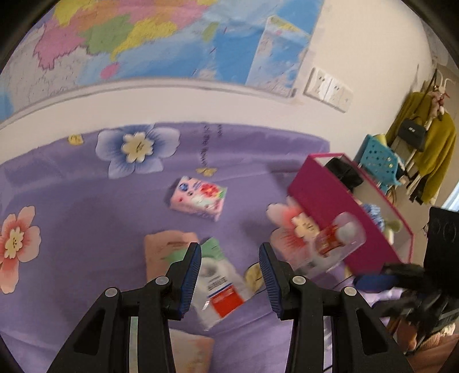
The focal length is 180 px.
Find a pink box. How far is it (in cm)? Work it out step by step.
Location: (196, 197)
Edges: (174, 191), (222, 204)
Apparent size = √((222 - 174)² + (204 - 191)²) = 50 px
Physical size ≈ 7.3 cm
Depth = focal length · physical size / apparent size = 180 · 7.3 / 50 = 26.3 cm
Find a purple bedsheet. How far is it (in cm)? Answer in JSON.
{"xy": [94, 220], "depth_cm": 20.1}
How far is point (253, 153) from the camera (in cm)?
42.6
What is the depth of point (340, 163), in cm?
34.8
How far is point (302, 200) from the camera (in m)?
0.331
